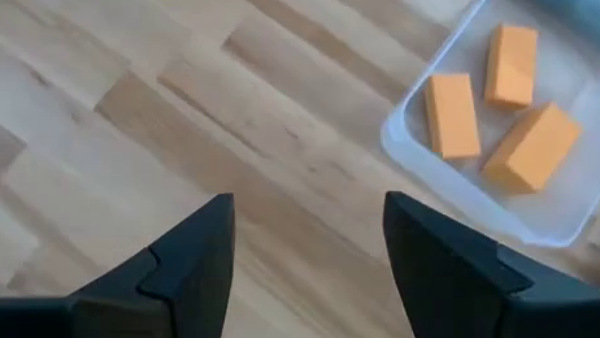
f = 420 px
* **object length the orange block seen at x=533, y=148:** 6.8 cm.
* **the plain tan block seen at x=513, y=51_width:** 3.4 cm.
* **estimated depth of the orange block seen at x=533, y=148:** 29.0 cm.
